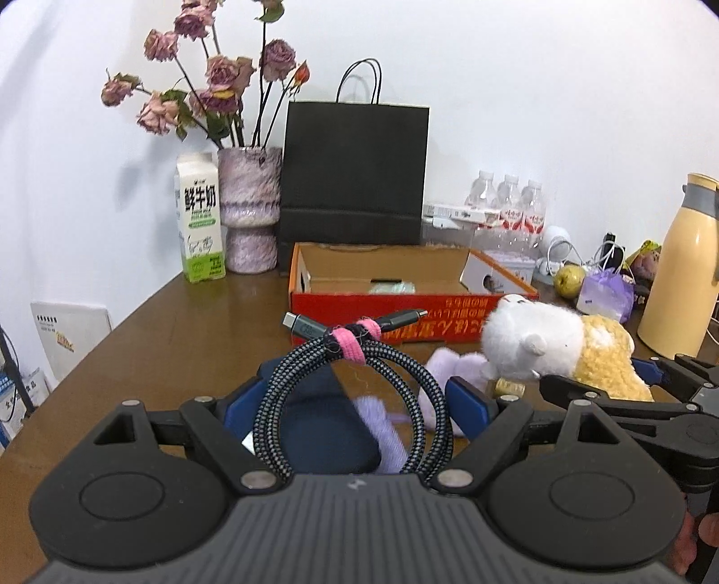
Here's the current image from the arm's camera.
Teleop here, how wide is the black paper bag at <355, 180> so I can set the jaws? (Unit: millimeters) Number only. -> 253
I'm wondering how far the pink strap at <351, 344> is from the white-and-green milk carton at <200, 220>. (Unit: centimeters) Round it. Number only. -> 49
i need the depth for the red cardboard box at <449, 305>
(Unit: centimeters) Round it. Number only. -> 39
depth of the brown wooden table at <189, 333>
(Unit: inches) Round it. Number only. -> 16
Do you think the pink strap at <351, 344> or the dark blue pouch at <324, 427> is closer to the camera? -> pink strap
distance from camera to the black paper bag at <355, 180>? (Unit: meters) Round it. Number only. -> 0.56
